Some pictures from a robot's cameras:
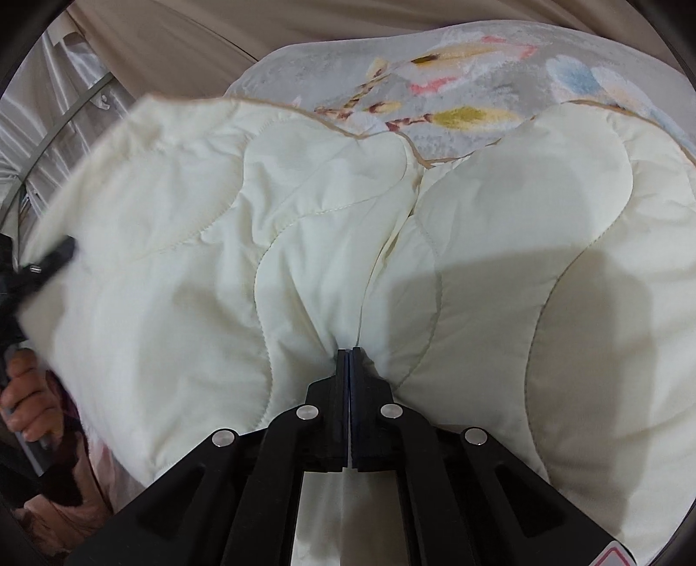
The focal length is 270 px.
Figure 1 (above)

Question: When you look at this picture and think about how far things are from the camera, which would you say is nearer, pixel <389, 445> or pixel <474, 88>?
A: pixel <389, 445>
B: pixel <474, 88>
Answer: A

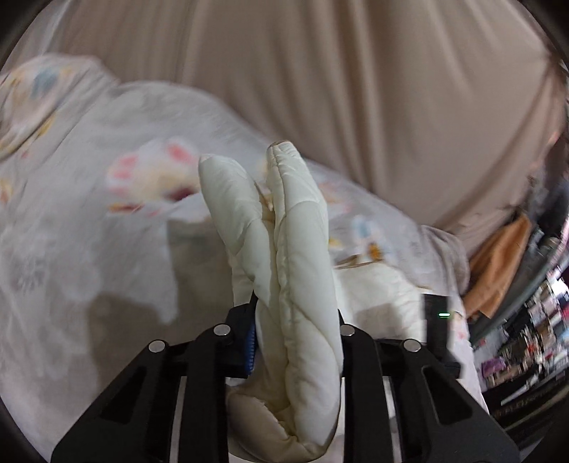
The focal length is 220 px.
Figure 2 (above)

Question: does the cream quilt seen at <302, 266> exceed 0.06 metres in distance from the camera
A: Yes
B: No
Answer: A

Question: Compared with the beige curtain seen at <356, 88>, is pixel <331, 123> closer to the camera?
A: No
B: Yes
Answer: A

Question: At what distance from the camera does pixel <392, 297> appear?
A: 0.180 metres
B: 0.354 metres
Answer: A

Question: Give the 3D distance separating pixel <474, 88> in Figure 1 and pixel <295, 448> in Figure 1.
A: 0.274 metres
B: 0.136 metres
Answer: A

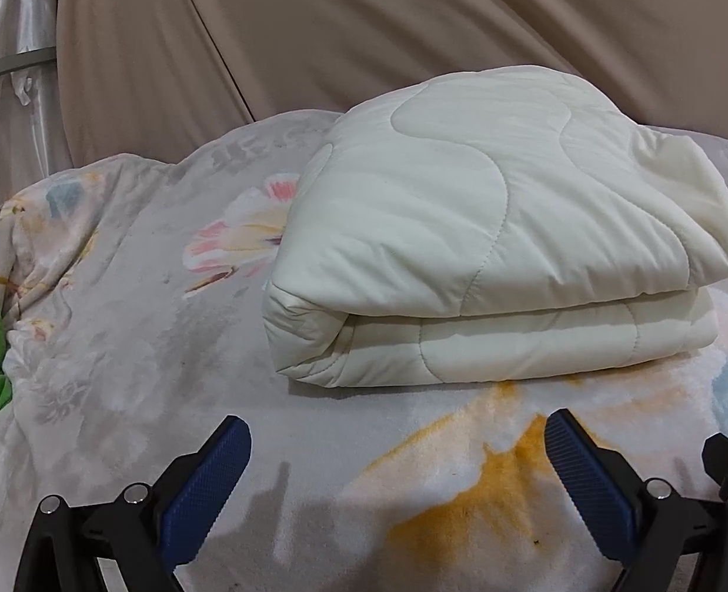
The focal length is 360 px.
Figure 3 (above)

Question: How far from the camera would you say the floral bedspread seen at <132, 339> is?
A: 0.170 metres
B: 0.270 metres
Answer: B

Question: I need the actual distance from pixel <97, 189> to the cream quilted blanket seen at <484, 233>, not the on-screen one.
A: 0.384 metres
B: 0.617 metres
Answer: B

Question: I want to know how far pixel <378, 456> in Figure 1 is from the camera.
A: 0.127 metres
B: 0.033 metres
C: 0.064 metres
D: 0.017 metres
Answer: C

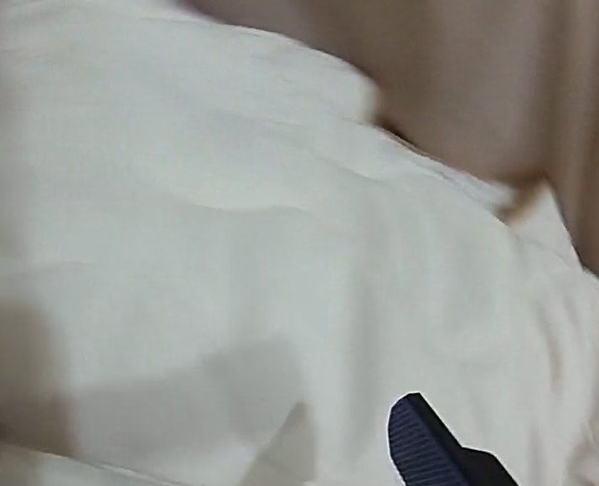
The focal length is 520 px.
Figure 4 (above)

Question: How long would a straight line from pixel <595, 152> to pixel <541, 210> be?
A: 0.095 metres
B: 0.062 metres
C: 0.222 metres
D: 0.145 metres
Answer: B

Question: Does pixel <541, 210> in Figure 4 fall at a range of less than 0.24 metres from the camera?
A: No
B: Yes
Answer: A

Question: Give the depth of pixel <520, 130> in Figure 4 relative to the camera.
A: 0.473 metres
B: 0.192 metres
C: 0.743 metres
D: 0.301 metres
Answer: D

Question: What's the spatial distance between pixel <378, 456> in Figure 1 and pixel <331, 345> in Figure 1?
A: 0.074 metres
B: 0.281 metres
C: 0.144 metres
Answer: A

